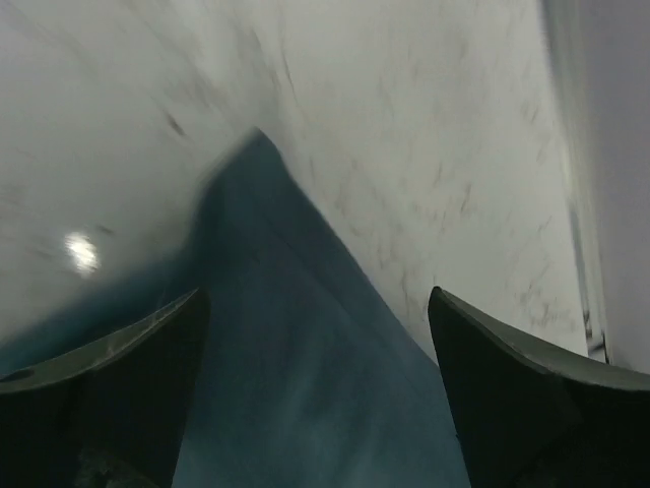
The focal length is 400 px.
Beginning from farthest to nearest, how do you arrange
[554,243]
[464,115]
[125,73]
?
1. [554,243]
2. [464,115]
3. [125,73]

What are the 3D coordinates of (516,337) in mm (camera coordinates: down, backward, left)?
(23, -98, -48)

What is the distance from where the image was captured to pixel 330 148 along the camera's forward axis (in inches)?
10.53

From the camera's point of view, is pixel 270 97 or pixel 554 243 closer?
pixel 270 97

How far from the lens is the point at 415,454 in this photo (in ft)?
1.082

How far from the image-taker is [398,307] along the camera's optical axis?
309 mm

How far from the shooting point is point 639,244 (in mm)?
345

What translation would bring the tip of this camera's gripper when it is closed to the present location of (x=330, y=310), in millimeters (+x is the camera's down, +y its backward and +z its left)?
(27, -142, -7)

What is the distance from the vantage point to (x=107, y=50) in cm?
22.3

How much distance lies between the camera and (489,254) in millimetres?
318

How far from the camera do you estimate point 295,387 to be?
288 millimetres

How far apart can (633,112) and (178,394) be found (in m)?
0.372

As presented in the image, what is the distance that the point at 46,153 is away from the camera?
0.227m

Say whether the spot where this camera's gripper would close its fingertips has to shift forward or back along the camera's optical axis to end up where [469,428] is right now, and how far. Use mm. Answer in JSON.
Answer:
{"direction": "back", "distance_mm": 37}

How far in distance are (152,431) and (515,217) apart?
0.301m

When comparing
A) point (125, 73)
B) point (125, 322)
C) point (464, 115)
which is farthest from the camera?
point (464, 115)

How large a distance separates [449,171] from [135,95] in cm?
21.5

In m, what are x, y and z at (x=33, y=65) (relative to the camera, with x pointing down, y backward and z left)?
(-0.099, -0.217, 0.160)

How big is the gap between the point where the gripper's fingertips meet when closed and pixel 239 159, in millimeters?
140

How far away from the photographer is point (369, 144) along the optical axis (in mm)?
273

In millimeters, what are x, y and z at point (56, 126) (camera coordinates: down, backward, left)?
(-68, -226, 153)

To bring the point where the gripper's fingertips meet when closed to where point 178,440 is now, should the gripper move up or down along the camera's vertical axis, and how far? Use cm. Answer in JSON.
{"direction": "down", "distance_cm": 3.9}

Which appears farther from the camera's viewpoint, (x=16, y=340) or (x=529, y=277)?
(x=529, y=277)

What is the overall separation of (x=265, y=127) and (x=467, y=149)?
149mm

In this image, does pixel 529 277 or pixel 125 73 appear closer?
pixel 125 73

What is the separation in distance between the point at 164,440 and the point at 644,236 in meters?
0.401

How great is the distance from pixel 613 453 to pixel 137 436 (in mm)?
95
